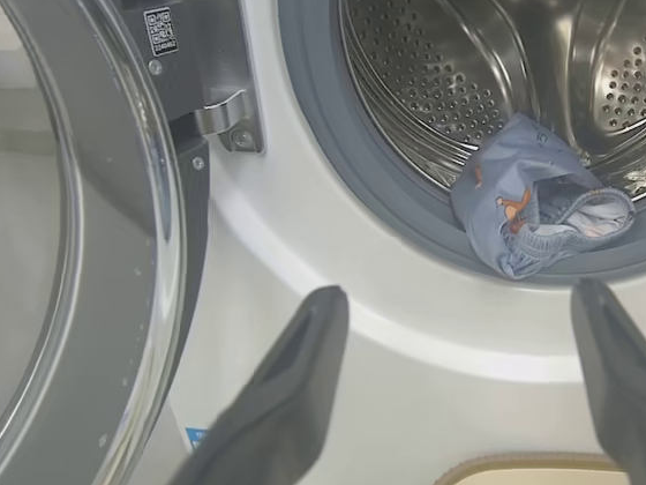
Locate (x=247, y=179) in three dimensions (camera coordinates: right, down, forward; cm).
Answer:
(-4.9, -4.3, 40.8)

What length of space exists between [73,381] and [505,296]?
270 mm

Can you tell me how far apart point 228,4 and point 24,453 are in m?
0.250

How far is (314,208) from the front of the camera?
0.409 meters

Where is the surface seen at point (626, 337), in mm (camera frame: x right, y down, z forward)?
(45, 15, 78)

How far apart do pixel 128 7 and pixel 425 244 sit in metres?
0.222

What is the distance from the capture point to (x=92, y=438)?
0.266 metres

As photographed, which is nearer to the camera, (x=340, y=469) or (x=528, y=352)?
(x=528, y=352)

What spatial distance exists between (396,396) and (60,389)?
0.821 ft

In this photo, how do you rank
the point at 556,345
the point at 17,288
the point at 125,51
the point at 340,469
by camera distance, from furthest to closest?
1. the point at 340,469
2. the point at 556,345
3. the point at 17,288
4. the point at 125,51

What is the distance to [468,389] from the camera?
0.439 metres

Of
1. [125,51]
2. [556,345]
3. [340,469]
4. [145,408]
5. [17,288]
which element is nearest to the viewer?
[125,51]

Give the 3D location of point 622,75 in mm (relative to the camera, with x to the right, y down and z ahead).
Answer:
(357, -205, 623)

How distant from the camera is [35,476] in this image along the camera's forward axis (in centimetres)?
28.9

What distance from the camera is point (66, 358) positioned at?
0.294 m

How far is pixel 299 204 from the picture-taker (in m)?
0.410

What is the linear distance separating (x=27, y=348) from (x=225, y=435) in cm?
28.0

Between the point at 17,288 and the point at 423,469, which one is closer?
the point at 17,288

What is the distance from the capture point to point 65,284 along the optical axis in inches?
11.41

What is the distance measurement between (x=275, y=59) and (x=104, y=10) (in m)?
0.183

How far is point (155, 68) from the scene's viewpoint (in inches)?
11.94

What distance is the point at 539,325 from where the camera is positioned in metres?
0.410
